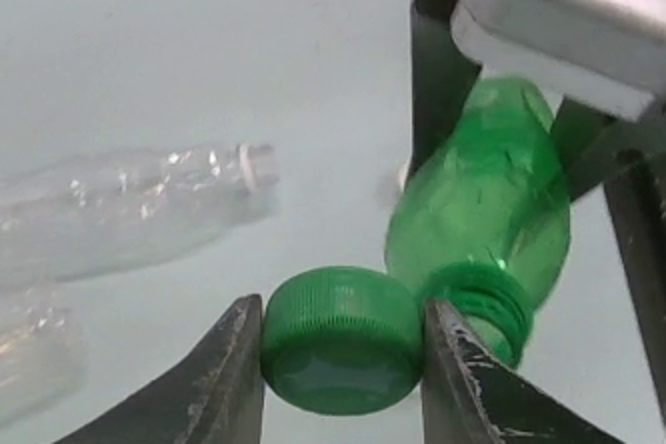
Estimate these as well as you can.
1. If a gripper meant to grasp the leftmost of the green cap at (341,325) or the translucent green plastic bottle at (479,231) in the image slipped onto the other one, which did it end up grasping?
The translucent green plastic bottle.
2. If someone wrongly assumed the translucent green plastic bottle at (479,231) and the green cap at (341,325) were equally far from the camera, would they underestimate or overestimate how big the green cap at (341,325) is compared with the translucent green plastic bottle at (479,231)?
Overestimate.
3. Suppose a lens blur is added that grows stronger with distance from the camera. Which of the green cap at (341,325) or the translucent green plastic bottle at (479,231) would be more blurred?
The translucent green plastic bottle.
4. Pushing it toward the image centre, which direction does the translucent green plastic bottle at (479,231) go: right or left?
Left.
